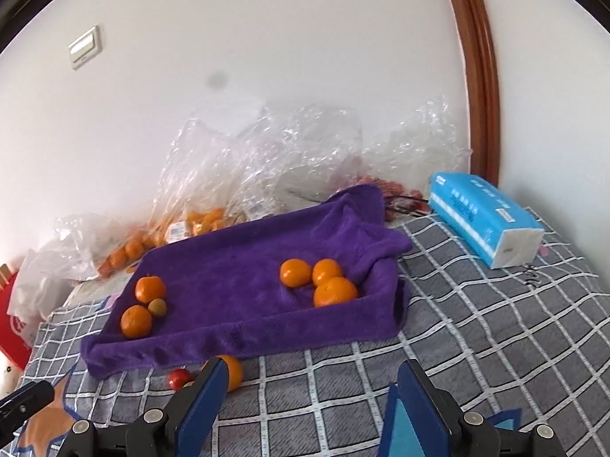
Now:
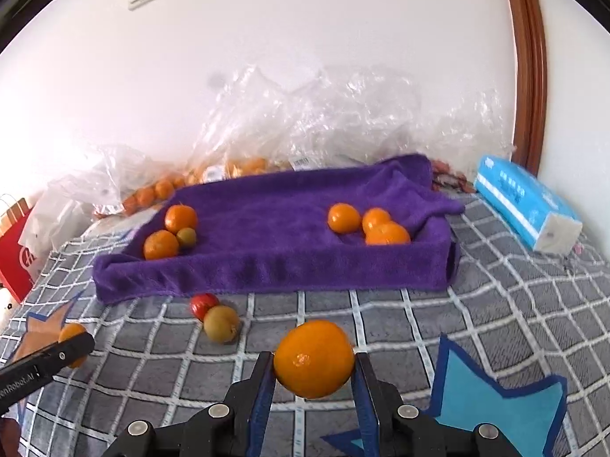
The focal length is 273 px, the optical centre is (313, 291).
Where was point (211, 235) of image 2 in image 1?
[179, 302]
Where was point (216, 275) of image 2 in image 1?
[185, 349]
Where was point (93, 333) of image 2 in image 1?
[92, 407]
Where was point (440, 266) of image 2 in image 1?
[386, 316]
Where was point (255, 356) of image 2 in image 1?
[228, 422]
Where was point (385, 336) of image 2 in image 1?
[336, 393]
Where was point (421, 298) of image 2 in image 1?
[371, 348]
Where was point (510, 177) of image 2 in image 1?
[462, 195]
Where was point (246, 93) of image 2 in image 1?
[193, 146]
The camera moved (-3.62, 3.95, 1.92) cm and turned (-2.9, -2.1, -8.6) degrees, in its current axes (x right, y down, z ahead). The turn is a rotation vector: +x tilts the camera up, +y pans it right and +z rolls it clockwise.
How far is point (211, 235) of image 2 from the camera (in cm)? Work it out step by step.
In image 1: (179, 302)
Lens distortion: too large to triangulate
Depth by eye ~ 30.7 cm
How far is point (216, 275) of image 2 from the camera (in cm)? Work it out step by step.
In image 1: (185, 349)
Lens distortion: too large to triangulate
Depth by eye ~ 22.0 cm
